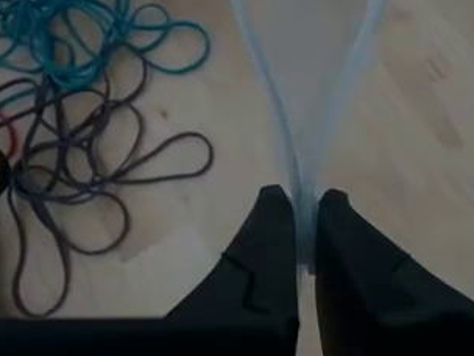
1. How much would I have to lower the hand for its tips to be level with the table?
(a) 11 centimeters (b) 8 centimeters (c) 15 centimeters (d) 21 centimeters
c
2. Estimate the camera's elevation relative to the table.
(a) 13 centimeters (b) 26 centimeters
b
